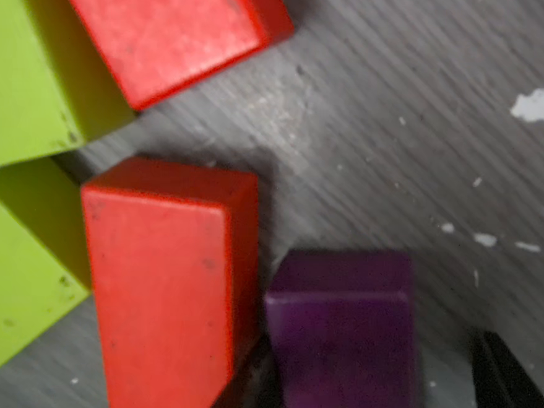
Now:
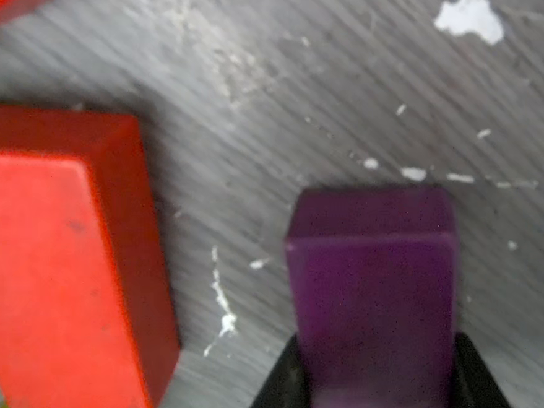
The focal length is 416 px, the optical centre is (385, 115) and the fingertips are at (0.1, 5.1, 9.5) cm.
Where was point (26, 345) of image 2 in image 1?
[143, 367]
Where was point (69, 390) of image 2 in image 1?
out of view
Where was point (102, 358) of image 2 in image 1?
[202, 387]
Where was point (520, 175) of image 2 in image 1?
out of view
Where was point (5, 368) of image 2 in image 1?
[119, 388]
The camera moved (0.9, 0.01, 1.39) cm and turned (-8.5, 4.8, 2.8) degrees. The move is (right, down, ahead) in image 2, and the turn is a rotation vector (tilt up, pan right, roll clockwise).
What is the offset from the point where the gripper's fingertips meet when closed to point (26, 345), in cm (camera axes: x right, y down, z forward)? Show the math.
Match in image 1: (143, 367)
Lens distortion: small
With the camera's turn undone = (143, 367) rotated by (8.5, -4.8, -2.8) degrees = (126, 311)
Parallax in x = 126 - 26 = 100 px
Pixels from centre = 126 - 385 = -259 px
Depth = (focal length * move right - pixels from centre * move ahead) / parallax = (416 * 0.9 - (-259) * 1.39) / 100 = (374.4 - (-360.01)) / 100 = 734.41 / 100 = 7.3 cm
Right of the camera ≈ -6.3 cm
Down from the camera ≈ 3.8 cm
Offset = (right, down, depth) - fingertips = (-6.3, 3.8, 7.3) - (0.1, 5.1, 9.5) = (-6.4, -1.3, -2.2) cm
If I closed now, would that point be between the fingertips? no
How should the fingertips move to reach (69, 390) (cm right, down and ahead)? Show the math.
Match in image 1: out of view, so can't triangulate
Depth ≈ 8.1 cm
Right of the camera ≈ -6.1 cm
Down from the camera ≈ 5.0 cm
Offset = (right, down, depth) - fingertips = (-6.1, 5.0, 8.1) - (0.1, 5.1, 9.5) = (-6.2, -0.1, -1.4) cm
If I closed now, would that point be between the fingertips? no
